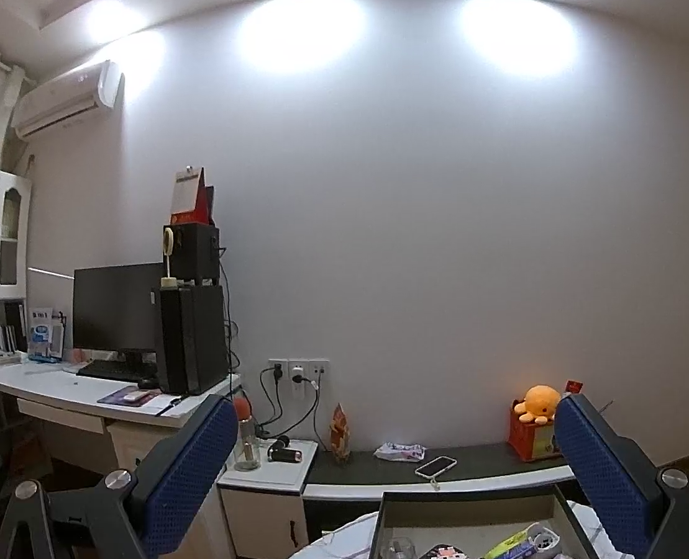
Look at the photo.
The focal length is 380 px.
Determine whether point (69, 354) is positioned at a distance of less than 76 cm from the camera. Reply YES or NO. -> NO.
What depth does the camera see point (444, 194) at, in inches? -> About 56.6 in.
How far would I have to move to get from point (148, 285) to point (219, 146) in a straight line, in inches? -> About 25.6 in.
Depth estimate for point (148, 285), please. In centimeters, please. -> About 137.5 cm.
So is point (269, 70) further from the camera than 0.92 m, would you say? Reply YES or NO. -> YES.
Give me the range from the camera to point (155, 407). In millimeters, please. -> About 1024 mm.
